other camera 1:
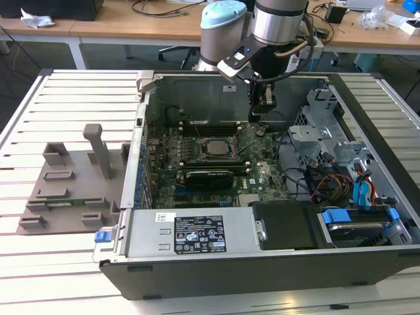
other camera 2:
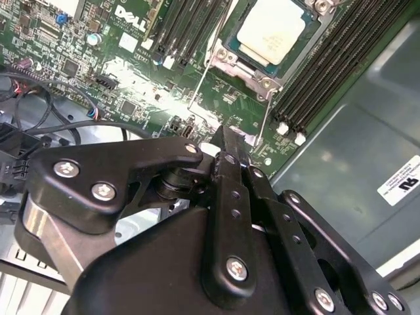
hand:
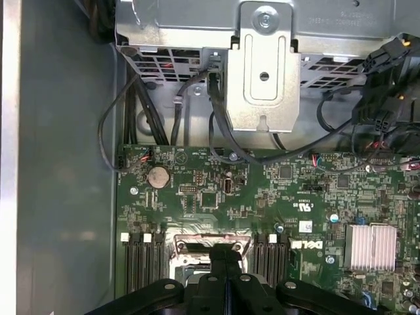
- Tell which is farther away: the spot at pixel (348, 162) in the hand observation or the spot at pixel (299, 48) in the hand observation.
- the spot at pixel (348, 162) in the hand observation
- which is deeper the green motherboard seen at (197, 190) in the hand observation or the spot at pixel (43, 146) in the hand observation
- the green motherboard seen at (197, 190) in the hand observation
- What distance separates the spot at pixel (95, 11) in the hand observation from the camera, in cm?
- roughly 16.5 cm
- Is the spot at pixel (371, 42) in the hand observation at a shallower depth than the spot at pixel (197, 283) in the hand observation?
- no
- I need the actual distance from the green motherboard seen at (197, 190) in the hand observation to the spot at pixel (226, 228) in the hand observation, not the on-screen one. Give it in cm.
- roughly 4.7 cm
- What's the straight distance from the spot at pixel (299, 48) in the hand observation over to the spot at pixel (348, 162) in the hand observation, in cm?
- roughly 13.9 cm
